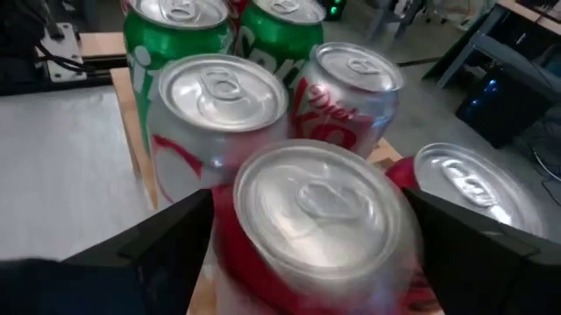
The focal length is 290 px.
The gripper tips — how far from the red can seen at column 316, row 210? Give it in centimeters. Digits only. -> 2.2
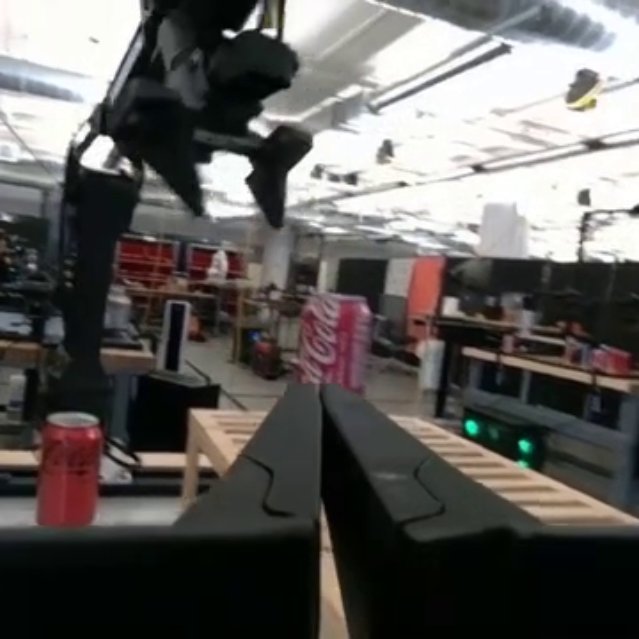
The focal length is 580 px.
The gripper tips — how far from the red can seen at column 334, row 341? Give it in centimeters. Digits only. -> 41.3
